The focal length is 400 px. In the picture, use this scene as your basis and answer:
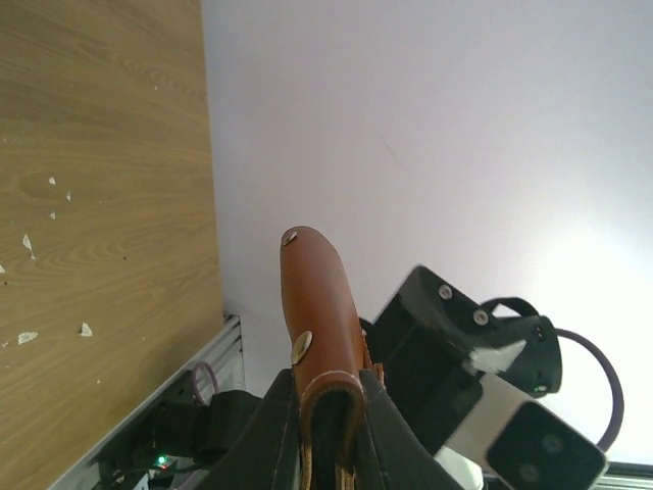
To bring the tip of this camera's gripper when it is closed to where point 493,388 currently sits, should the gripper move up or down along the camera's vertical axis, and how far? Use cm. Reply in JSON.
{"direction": "down", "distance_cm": 3.7}

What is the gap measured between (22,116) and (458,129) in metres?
0.600

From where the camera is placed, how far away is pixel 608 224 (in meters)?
0.669

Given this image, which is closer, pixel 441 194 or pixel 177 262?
pixel 177 262

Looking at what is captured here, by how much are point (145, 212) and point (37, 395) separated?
0.235 meters

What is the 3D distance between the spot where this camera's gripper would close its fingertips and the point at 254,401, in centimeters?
43.4

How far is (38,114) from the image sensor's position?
13.59 inches

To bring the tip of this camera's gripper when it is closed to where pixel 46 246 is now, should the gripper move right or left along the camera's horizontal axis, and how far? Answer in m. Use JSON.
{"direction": "left", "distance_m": 0.250}

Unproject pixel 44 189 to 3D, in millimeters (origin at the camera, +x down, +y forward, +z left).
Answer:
(-53, 352, 250)

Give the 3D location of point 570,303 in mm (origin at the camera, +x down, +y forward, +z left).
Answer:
(96, 703, -435)

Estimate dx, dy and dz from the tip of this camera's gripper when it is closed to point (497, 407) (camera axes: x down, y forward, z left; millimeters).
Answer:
(46, 107, -87)

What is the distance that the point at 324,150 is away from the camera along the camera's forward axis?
0.712 meters

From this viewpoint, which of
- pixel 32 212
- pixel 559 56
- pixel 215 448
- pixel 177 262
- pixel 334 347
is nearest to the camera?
pixel 334 347

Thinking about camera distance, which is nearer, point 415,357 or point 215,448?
point 415,357

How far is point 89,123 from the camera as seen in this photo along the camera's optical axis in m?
0.405

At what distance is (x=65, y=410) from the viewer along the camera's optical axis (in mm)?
375

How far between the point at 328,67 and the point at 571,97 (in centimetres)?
40.5

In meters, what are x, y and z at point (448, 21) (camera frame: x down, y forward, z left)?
(-0.374, 0.653, -0.203)

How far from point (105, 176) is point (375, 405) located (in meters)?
0.448

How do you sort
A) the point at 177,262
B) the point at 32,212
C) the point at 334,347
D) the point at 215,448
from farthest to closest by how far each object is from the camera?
the point at 177,262 > the point at 215,448 > the point at 32,212 > the point at 334,347

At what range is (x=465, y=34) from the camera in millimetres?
652

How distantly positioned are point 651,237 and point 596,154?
0.551ft

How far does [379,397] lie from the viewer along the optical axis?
0.075m

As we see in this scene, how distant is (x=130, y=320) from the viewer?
472 millimetres

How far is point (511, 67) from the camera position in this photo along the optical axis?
65.1 cm

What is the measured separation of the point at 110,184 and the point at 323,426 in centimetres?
44.3

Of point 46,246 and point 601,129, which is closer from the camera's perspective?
point 46,246
